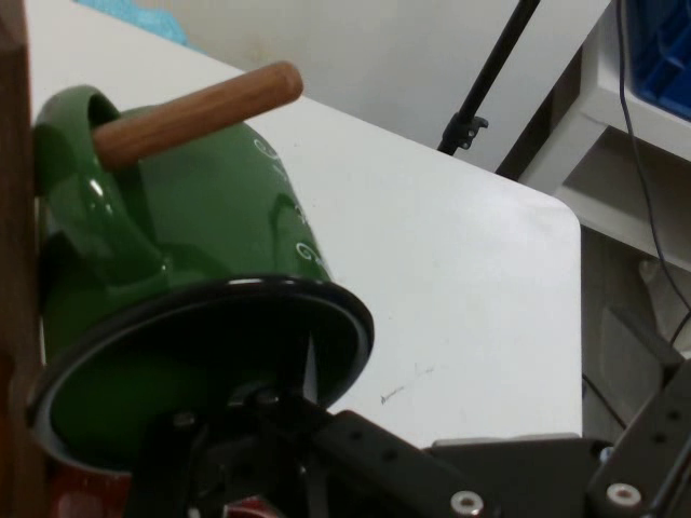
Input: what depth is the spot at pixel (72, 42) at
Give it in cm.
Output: ~55.2 centimeters
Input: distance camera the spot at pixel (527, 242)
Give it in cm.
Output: ~57.3 centimeters
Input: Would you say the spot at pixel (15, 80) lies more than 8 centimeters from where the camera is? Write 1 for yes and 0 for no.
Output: 1
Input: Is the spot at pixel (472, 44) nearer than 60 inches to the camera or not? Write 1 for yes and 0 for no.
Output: 1
